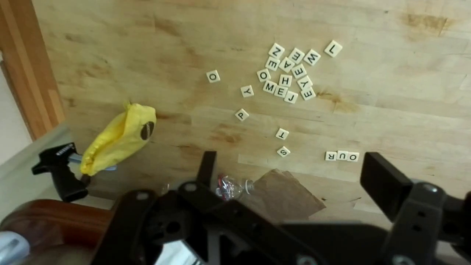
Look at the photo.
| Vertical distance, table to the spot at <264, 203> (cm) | 2 |
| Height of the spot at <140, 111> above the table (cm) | 4 |
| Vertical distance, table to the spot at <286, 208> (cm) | 2 |
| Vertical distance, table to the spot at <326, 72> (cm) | 0 |
